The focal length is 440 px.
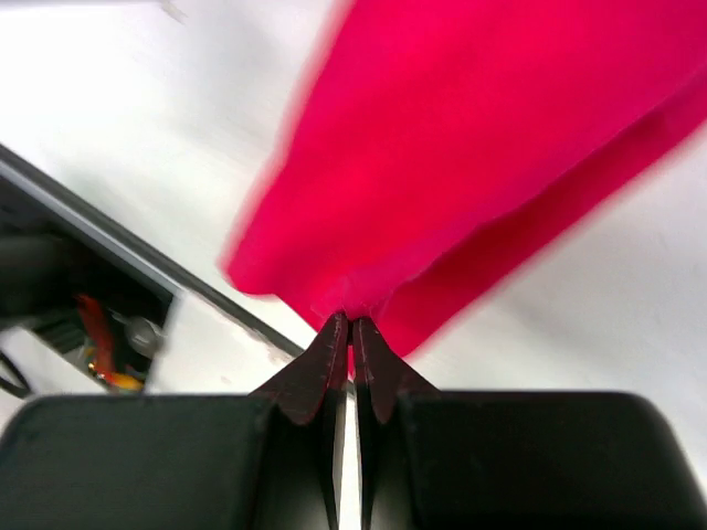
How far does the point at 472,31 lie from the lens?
0.183m

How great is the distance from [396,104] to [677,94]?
11.1cm

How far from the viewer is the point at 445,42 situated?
0.612 feet

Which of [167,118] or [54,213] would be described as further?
[54,213]

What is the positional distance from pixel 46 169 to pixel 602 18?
338 millimetres

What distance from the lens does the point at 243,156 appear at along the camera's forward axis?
0.242 m

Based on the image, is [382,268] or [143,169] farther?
[143,169]

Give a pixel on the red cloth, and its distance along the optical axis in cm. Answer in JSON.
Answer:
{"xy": [475, 144], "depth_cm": 19.2}

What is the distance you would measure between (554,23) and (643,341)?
0.143m

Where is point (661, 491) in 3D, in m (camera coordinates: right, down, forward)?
(0.021, 0.015, 0.029)

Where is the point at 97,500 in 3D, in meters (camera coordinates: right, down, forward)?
(-0.017, 0.016, 0.029)

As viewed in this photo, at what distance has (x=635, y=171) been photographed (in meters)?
0.179

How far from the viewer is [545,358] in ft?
0.701

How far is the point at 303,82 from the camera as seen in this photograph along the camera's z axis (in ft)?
0.719

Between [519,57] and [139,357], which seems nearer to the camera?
[519,57]

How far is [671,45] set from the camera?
16.3cm

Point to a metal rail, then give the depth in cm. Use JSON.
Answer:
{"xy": [133, 248], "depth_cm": 29.0}

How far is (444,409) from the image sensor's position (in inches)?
1.29

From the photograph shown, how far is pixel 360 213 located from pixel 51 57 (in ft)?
0.749
